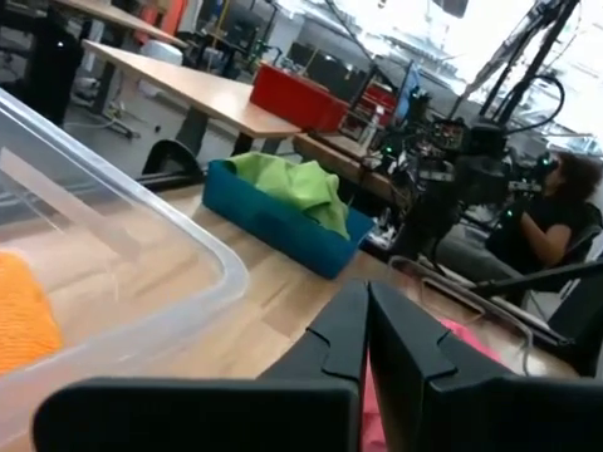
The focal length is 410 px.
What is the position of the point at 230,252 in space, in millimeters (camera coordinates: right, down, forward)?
(-31, 12, 184)

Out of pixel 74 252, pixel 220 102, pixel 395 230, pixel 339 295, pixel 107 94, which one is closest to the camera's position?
pixel 339 295

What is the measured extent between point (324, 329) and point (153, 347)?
70 millimetres

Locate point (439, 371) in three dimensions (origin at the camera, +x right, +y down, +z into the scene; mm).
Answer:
(21, 22, 60)

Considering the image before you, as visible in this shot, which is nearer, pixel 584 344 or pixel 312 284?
pixel 312 284

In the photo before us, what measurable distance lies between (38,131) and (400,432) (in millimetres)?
233

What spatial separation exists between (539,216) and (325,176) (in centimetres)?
166.3

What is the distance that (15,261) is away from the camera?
0.720ft

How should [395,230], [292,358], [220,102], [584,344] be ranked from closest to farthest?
1. [292,358]
2. [584,344]
3. [395,230]
4. [220,102]

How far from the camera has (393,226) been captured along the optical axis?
88.1cm

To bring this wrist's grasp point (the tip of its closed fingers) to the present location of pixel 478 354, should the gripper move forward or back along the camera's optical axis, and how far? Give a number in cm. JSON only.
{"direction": "back", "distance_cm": 4.4}

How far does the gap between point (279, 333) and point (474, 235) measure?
1.893m

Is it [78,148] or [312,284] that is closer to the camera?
[78,148]

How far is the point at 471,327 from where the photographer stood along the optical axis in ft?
2.111

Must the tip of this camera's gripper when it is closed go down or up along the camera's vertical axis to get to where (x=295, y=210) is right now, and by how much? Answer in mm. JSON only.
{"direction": "up", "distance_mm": 42}

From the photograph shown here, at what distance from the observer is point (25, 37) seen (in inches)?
131.04

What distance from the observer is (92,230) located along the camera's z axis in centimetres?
21.2

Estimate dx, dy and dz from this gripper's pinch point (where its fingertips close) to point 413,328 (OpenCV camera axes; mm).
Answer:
(2, -1, -34)

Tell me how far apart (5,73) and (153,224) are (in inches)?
162.70

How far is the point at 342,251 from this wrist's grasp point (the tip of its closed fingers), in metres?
0.455

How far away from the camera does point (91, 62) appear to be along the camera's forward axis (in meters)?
3.790

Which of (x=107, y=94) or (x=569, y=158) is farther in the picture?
(x=107, y=94)

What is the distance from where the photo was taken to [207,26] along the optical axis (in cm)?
535.3

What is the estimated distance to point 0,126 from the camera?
0.755 ft

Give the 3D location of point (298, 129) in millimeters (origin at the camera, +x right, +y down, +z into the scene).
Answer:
(-11, -470, 2002)

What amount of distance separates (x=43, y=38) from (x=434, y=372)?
3665 mm

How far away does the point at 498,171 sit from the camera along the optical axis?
1.731 ft
